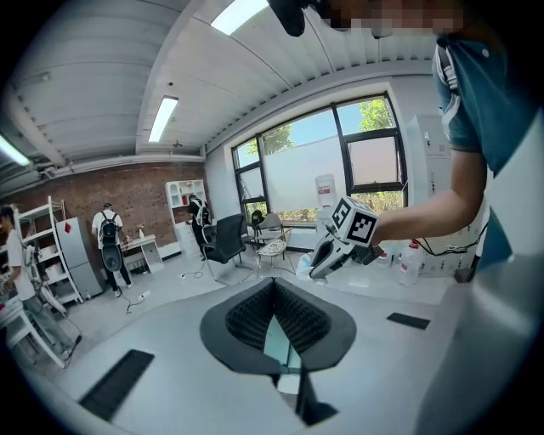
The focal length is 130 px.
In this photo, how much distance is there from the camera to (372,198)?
230.8cm

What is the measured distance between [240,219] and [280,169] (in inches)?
75.09

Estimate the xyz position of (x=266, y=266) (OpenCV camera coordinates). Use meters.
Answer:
(-0.138, 1.096, 2.597)

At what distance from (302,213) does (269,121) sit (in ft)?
8.254

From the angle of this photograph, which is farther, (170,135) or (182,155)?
(182,155)

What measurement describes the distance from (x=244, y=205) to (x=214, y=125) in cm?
266.9

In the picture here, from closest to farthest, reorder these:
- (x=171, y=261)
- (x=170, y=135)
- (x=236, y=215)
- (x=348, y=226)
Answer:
(x=348, y=226) < (x=236, y=215) < (x=170, y=135) < (x=171, y=261)

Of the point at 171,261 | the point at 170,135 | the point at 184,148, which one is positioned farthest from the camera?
the point at 184,148

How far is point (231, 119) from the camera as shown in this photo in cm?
292.9

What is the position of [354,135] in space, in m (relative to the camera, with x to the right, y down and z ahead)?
(1.705, -1.676, 2.175)

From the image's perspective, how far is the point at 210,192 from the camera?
15.352 feet

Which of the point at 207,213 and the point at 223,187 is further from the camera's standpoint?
the point at 223,187

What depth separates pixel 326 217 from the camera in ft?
7.331

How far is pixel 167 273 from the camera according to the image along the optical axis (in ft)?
8.238

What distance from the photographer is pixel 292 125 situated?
9.277 feet

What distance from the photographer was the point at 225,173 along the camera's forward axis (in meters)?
3.953

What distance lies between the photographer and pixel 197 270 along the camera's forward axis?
259.2 centimetres

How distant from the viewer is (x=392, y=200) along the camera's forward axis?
6.844ft

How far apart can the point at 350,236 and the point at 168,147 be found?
206.30 inches

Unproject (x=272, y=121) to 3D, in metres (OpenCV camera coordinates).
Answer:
(-0.014, -2.331, 2.757)

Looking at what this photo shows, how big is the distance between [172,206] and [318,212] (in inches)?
164.57

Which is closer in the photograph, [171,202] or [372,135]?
[372,135]

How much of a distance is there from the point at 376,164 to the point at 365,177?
37.4cm
